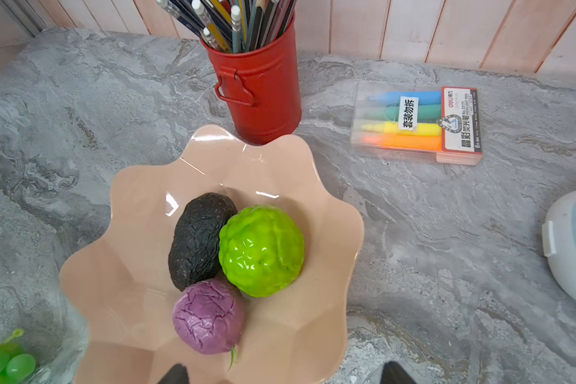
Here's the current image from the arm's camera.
Looking from the bottom of the picture upward, is the small purple ball at pixel (210, 314) seen later than the bumpy green ball at pixel (261, 239)? no
The fruit bowl at pixel (115, 278) should sit in the middle of the final image. Adding canvas is not allowed, only trimming: which side, left or right? right
If the camera turned toward the fruit bowl at pixel (115, 278) and badly overshot, from which edge of the view would the fruit bowl at pixel (115, 278) leave, right or left? right
